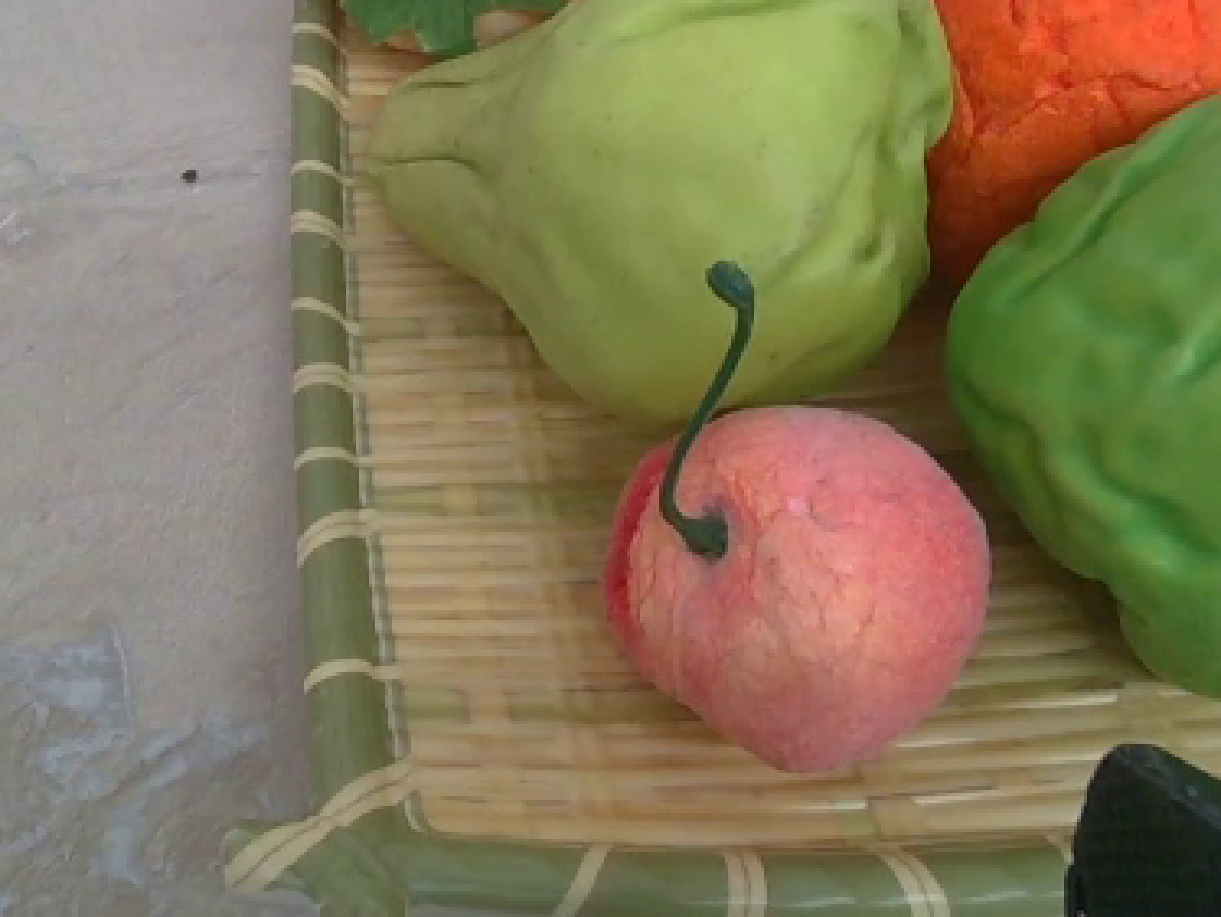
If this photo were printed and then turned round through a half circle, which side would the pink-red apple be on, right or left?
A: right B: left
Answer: B
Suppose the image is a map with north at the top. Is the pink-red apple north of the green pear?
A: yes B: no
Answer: B
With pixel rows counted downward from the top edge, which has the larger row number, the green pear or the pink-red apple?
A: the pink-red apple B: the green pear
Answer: A
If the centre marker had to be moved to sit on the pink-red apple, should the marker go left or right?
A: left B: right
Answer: B
